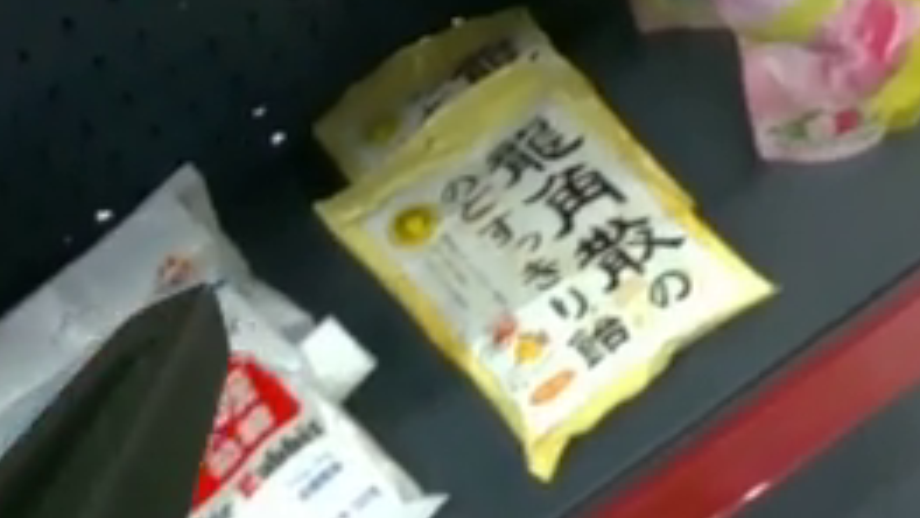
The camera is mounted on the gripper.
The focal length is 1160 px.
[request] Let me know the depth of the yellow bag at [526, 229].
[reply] Depth: 531 mm.
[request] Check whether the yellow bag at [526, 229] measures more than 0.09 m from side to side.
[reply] Yes.
